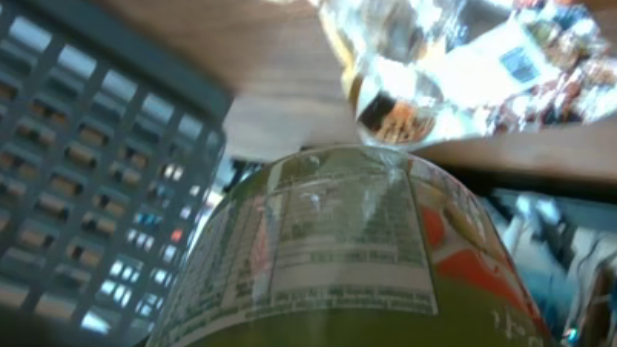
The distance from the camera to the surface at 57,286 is 0.403 m.
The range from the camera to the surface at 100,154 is 0.423 m.
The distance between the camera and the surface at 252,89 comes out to 0.467 m.
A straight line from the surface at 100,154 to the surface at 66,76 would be 0.066 m long.
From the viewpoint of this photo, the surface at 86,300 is 0.414 m away.
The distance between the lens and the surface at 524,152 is 0.344 m.
